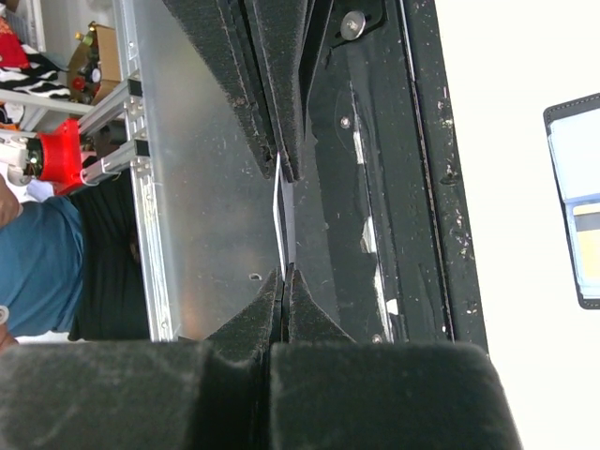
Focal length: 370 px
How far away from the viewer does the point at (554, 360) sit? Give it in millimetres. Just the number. 294
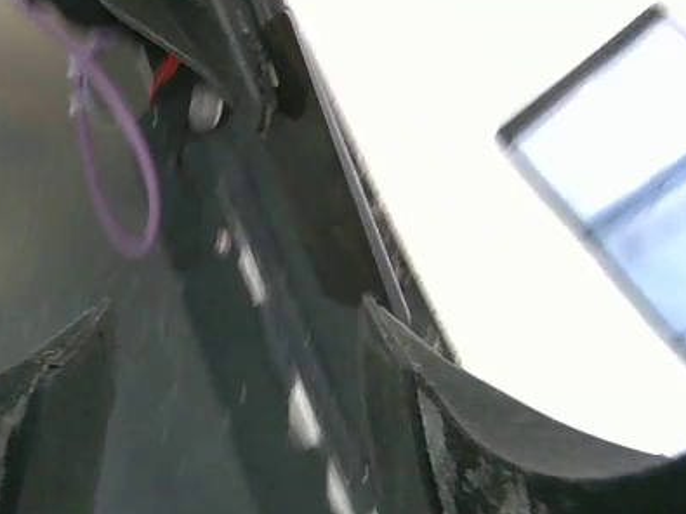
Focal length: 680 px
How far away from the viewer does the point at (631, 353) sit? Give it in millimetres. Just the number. 352
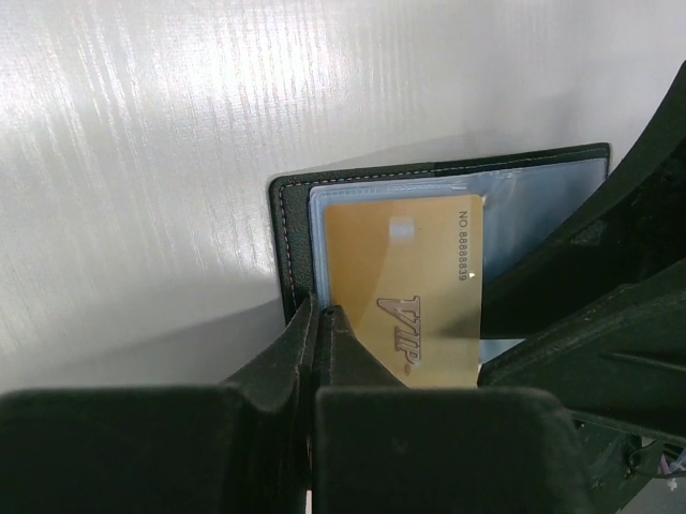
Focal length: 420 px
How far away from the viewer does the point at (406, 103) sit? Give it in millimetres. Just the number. 159
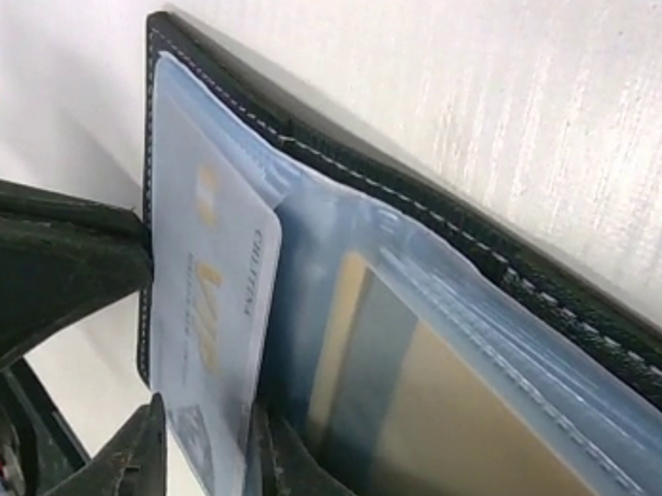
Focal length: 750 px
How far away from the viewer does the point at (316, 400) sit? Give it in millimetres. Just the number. 130
